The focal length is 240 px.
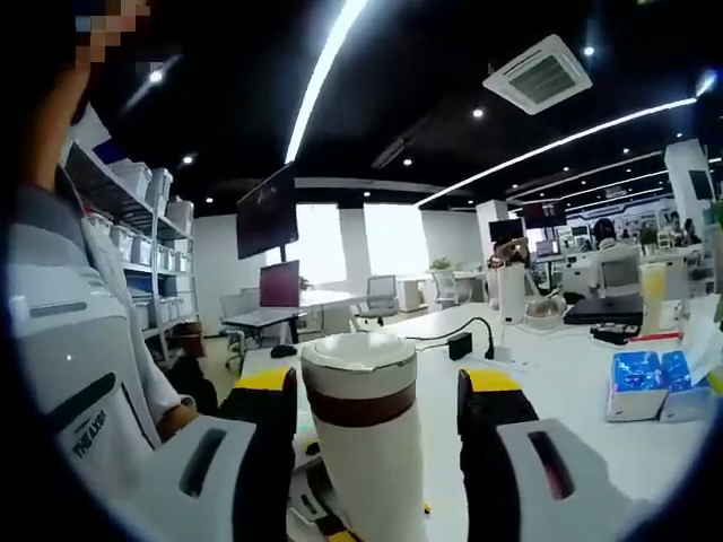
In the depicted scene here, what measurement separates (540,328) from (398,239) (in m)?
5.276

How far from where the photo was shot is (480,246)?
6.340 meters

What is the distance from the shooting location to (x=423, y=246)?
19.906 ft

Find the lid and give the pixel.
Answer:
(359,352)

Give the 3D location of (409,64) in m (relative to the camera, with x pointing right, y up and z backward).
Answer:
(0.351, 2.000, -1.769)

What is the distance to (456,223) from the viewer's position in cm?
632.3

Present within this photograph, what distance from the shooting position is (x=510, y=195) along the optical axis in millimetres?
5606

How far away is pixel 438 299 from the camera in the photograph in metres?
3.730

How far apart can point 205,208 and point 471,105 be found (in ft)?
16.596

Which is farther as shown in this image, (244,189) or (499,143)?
(244,189)

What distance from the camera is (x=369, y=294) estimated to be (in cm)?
356.2

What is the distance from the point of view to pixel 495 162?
3999mm

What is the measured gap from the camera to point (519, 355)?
0.488 meters

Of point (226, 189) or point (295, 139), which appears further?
point (226, 189)

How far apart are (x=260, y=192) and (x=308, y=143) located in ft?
8.404

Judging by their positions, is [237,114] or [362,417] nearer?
[362,417]

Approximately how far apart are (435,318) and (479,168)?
4.395 m

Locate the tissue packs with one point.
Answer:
(646,384)

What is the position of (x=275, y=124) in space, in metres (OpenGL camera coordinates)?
(-1.261, 1.748, -2.457)
